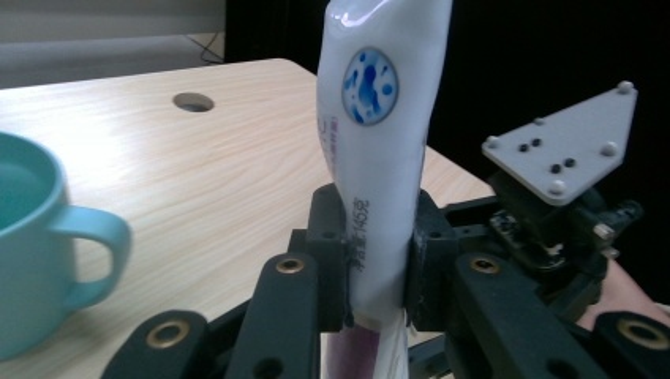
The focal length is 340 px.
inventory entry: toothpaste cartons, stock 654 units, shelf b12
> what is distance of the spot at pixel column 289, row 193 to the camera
Roughly 0.361m
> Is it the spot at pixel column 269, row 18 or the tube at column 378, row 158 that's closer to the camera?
The tube at column 378, row 158
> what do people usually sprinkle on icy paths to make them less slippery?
salt or grit
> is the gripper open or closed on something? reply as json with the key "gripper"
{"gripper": "closed"}
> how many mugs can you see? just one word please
one
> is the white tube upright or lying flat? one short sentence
the white tube is being held upright.
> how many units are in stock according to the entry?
654 units
